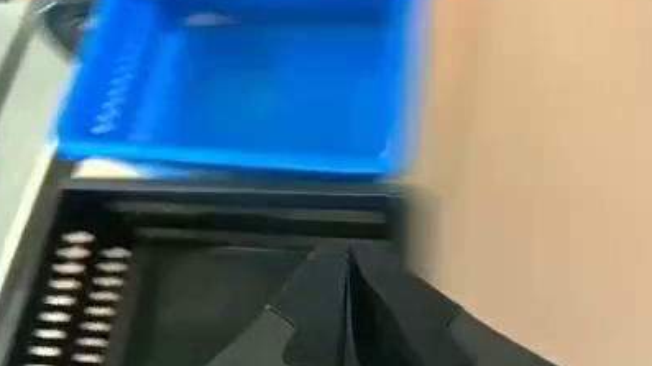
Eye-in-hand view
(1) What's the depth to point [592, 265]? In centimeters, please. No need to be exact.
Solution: 29 centimeters
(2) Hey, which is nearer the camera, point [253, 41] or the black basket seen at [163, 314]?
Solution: the black basket seen at [163, 314]
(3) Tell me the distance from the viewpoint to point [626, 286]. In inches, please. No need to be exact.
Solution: 11 inches
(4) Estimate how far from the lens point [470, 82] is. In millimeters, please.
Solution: 342 millimeters
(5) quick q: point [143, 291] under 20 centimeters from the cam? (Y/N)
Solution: N
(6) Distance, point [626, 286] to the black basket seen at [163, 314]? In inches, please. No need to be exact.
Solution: 10 inches
